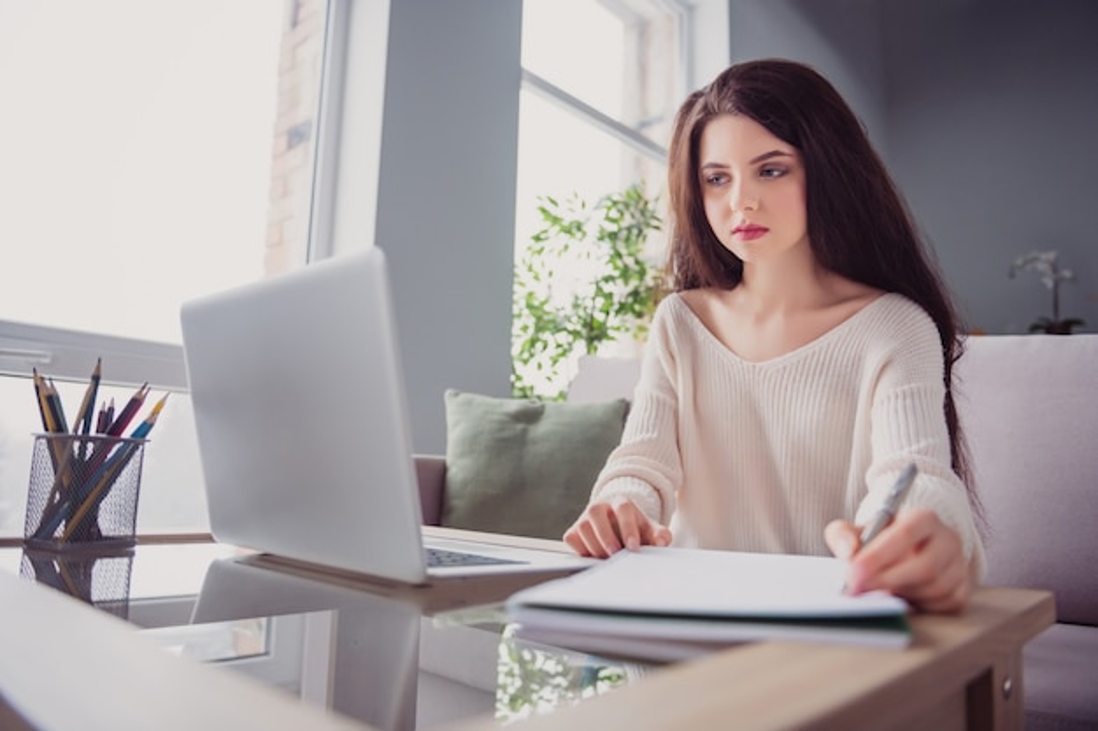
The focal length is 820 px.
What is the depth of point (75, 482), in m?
0.863
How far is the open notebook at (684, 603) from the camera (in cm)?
43.1
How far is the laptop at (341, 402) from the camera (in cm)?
62.7
